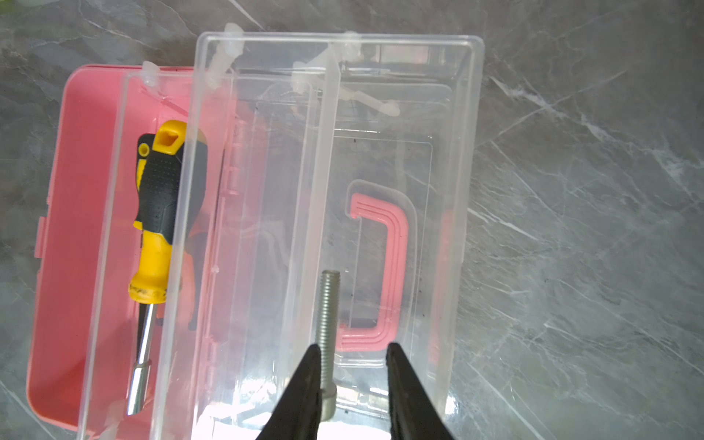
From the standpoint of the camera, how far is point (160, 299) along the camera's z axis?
156 millimetres

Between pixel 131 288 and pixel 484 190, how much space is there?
268 mm

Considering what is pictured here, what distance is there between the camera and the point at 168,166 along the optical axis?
147 mm

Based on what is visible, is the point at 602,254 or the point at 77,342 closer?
the point at 602,254

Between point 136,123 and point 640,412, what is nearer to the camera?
point 136,123

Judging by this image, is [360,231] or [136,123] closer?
[136,123]

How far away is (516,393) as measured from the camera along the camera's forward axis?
0.207 m

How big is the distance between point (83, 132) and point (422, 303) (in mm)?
319

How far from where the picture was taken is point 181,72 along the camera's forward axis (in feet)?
0.537

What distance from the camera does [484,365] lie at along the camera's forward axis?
0.694 ft

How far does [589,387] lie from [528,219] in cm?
13.3

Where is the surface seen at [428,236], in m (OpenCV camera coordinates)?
(0.069, 0.015, 0.222)

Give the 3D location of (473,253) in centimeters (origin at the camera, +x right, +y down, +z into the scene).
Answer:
(10.6, 2.9, 21.6)

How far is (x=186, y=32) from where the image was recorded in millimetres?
270

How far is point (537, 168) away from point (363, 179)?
0.148 m

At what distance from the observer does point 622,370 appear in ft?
0.641

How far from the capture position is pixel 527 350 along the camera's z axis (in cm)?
20.7
